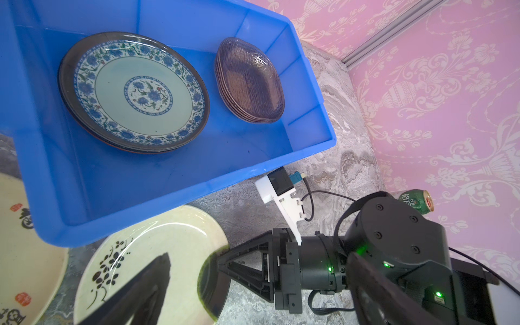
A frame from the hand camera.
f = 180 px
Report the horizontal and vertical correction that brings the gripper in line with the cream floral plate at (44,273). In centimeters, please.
left 18.3; down 6.5
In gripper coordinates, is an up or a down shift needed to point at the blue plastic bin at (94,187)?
down
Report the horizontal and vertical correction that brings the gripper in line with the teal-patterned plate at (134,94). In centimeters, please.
left 14.9; up 5.4
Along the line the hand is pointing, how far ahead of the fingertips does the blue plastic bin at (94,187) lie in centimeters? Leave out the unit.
10.2
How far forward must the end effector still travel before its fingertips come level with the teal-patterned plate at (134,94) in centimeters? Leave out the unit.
17.4
